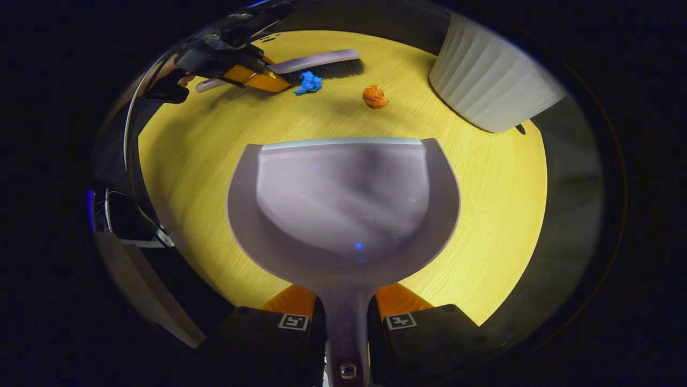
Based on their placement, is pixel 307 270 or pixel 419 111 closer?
pixel 307 270

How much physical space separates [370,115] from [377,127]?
23mm

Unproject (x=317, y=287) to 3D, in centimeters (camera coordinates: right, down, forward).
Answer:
(-1.9, 7.3, 10.6)

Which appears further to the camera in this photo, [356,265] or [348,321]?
[356,265]

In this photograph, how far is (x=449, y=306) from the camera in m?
0.06

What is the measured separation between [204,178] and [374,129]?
0.24 metres

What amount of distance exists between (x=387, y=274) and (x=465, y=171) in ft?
0.54

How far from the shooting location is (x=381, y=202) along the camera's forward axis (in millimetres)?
166

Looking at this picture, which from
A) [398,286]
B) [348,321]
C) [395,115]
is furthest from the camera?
[395,115]

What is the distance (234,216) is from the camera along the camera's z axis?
0.425ft

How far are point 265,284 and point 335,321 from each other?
117 mm

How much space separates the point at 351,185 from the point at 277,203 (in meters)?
0.08

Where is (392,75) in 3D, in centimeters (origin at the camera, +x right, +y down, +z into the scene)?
(7.8, -22.6, 20.5)

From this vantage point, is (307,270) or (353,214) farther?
(353,214)

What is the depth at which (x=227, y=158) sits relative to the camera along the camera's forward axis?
0.18 m

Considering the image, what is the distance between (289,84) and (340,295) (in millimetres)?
290

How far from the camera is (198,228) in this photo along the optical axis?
0.546 ft

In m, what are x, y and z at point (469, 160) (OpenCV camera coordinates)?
(0.161, -0.054, 0.174)

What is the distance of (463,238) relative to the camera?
15.7 cm

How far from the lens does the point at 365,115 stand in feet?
0.62

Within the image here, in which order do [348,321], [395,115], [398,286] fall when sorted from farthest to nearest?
[395,115], [398,286], [348,321]

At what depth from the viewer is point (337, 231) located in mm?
162

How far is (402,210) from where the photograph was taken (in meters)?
0.16
